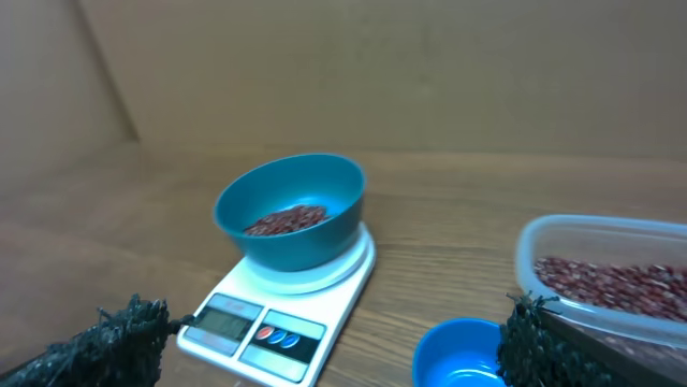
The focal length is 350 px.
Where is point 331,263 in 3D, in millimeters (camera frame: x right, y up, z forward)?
(-9, -75, 363)

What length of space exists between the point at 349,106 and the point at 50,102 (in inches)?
28.91

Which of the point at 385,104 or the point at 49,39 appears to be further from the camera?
the point at 49,39

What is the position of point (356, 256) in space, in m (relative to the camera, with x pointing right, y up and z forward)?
(0.018, -0.069, 0.374)

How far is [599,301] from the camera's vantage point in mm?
289

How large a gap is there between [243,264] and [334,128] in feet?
1.264

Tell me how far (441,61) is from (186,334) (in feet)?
1.735

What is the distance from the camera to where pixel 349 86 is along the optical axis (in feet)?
2.156

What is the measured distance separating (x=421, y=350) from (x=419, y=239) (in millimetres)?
195

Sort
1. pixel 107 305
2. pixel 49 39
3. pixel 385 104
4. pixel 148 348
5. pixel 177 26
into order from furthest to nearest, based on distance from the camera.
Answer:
1. pixel 49 39
2. pixel 177 26
3. pixel 385 104
4. pixel 107 305
5. pixel 148 348

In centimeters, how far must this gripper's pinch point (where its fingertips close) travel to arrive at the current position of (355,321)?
27.1

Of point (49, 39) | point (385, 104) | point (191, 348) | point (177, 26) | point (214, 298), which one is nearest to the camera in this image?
point (191, 348)

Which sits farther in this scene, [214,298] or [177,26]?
[177,26]

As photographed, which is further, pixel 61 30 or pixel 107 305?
pixel 61 30

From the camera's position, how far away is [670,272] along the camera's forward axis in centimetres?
28.8

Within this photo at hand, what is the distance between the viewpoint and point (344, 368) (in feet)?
1.010

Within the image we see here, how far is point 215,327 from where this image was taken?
34.8 centimetres

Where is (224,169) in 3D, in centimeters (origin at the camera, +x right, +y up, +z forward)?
(-24.2, 4.8, 73.1)

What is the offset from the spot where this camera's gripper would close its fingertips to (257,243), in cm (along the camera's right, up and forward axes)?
(-7.7, -1.3, 23.0)

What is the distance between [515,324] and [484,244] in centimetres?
34.5

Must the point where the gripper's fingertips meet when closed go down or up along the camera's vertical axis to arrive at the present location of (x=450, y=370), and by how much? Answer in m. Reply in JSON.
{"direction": "down", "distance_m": 0.105}

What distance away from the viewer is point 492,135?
592mm

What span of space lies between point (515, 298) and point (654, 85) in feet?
1.238

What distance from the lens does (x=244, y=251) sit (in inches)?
13.84

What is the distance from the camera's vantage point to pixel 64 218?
64.5cm

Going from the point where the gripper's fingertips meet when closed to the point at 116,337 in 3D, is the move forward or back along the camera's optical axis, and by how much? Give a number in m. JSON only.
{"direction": "back", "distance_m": 0.022}

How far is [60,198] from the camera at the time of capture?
2.392ft
